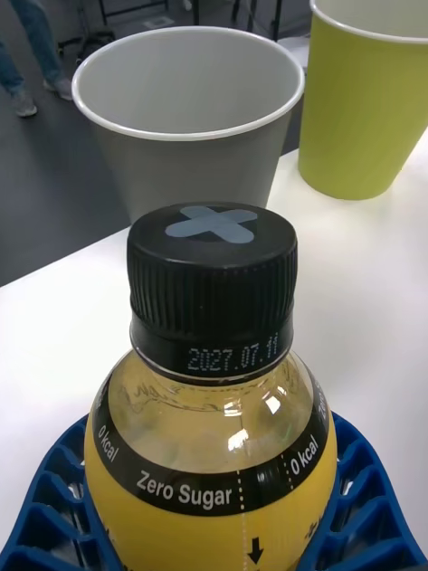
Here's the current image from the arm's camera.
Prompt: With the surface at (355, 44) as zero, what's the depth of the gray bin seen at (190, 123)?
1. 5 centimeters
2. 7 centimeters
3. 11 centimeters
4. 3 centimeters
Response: 2. 7 centimeters

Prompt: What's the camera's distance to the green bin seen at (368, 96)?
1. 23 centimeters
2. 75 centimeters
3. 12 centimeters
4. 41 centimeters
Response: 4. 41 centimeters

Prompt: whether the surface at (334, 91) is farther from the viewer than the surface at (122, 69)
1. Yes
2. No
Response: 1. Yes

